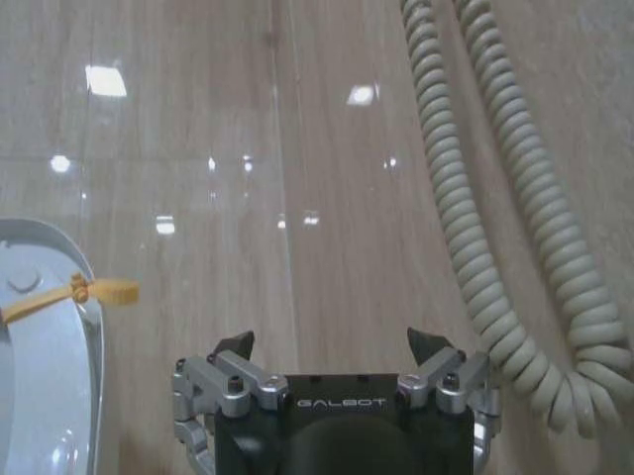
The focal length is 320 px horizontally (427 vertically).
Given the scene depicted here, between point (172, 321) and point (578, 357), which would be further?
point (172, 321)

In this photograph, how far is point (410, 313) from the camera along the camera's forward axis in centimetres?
26.9

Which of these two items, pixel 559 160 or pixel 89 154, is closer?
pixel 559 160

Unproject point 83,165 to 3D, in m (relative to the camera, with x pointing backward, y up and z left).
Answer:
(-0.741, 0.140, 0.562)

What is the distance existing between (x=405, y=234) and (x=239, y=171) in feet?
2.106

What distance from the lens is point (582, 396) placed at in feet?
0.428

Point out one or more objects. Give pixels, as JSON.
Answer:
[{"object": "coiled hose", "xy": [465, 231]}]

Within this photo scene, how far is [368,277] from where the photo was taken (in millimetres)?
349

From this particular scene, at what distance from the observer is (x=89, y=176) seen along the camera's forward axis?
0.739 m

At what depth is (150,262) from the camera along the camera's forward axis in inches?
28.68

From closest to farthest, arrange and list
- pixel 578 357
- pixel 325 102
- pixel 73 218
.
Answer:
pixel 578 357
pixel 325 102
pixel 73 218

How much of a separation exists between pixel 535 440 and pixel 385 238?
170mm

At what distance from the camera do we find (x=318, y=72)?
1.687 ft

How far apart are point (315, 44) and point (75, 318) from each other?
45.9 centimetres

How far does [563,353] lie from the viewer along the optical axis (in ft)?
0.482

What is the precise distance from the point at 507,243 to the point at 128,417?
0.742 metres

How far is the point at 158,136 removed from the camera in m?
0.802

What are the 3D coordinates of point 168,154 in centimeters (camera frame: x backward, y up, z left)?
(-79.7, 16.9, 38.5)
